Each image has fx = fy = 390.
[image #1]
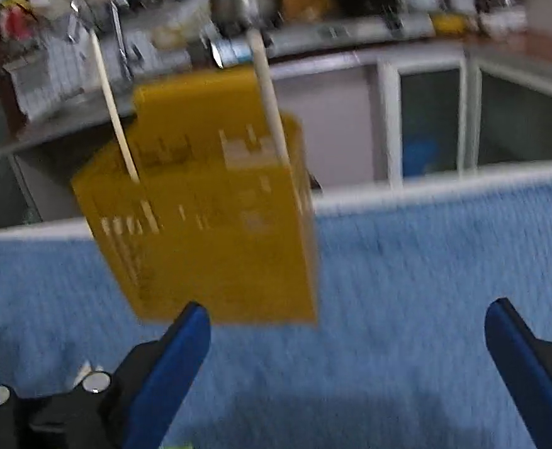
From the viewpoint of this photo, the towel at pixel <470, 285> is 27 centimetres away.
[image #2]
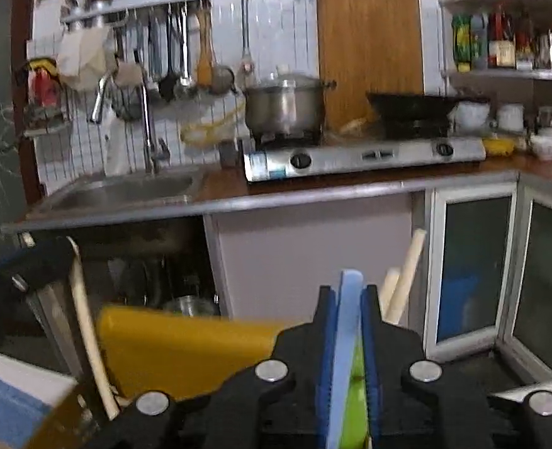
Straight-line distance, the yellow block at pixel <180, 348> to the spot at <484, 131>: 142 centimetres.
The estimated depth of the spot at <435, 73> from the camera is 145 centimetres.
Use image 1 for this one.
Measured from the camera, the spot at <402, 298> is 28 centimetres away.
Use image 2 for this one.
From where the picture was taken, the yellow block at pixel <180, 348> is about 16 centimetres away.
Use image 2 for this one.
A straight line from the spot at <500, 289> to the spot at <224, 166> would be 105 centimetres long.
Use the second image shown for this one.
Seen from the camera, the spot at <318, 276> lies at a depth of 110 centimetres.
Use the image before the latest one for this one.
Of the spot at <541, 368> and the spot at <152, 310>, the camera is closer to the spot at <541, 368>.
